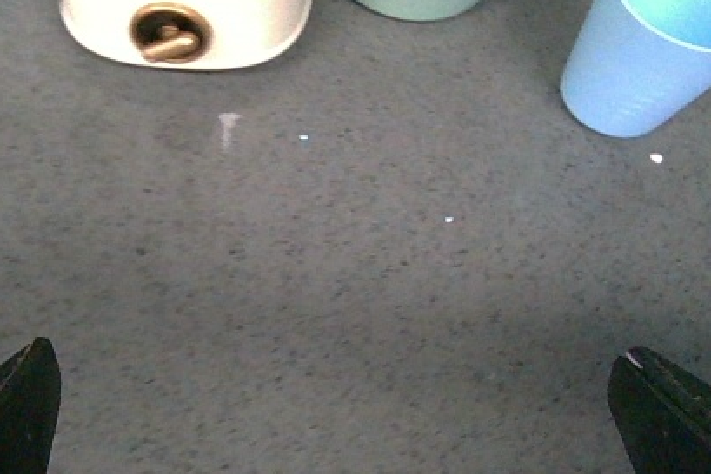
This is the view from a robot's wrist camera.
**Along the approach direction, how far must the gripper still advance to reach the light blue plastic tumbler at column 687, row 4?**
Something like 11.0 inches.

**How far left or right of the fingertips is the light blue plastic tumbler at column 687, row 4?**
8.0 inches right.

